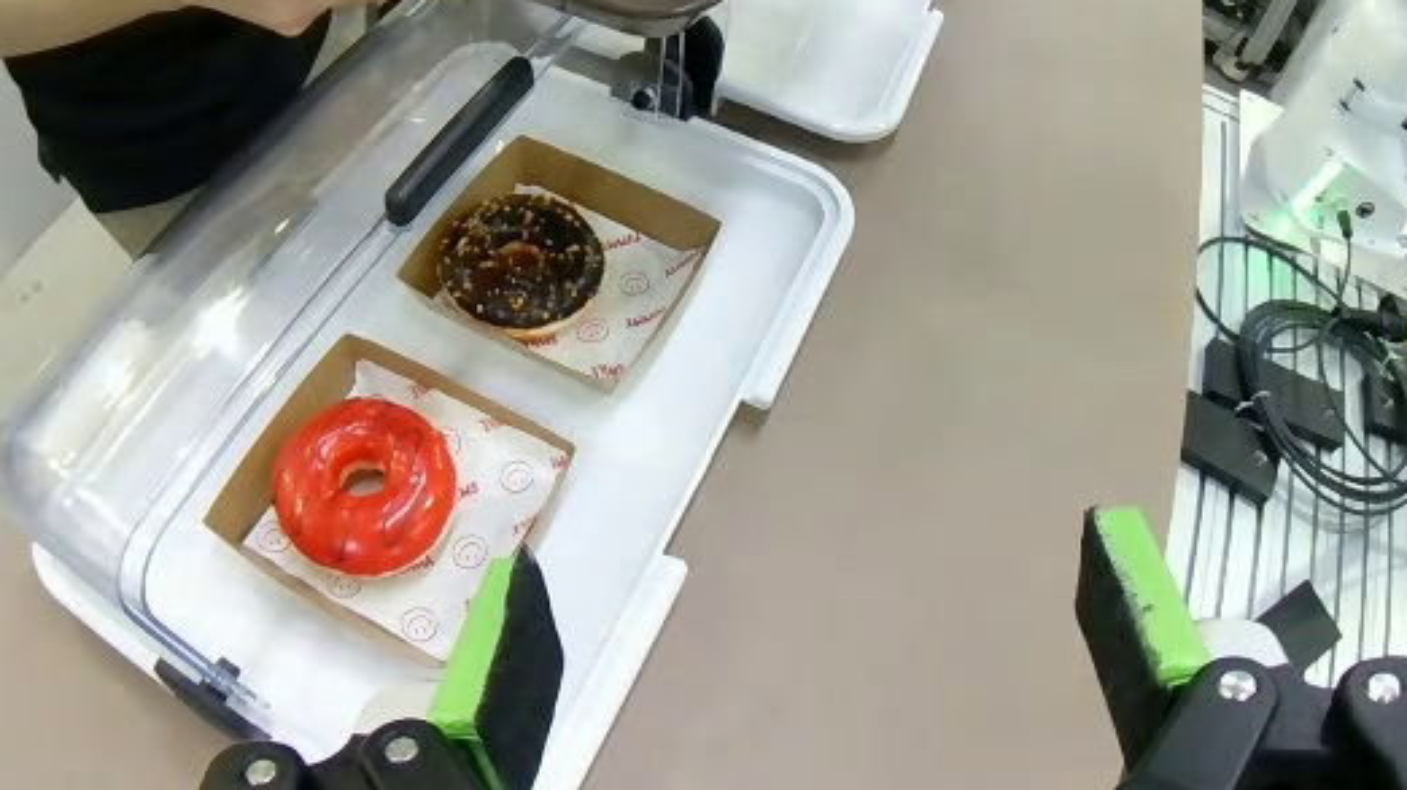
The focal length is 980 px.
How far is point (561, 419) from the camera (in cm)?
50.6
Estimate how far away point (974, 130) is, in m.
0.705
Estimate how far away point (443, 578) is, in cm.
44.4
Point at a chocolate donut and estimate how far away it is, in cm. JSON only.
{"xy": [516, 262], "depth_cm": 53.3}
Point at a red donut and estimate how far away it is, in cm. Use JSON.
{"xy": [365, 481], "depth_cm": 44.7}
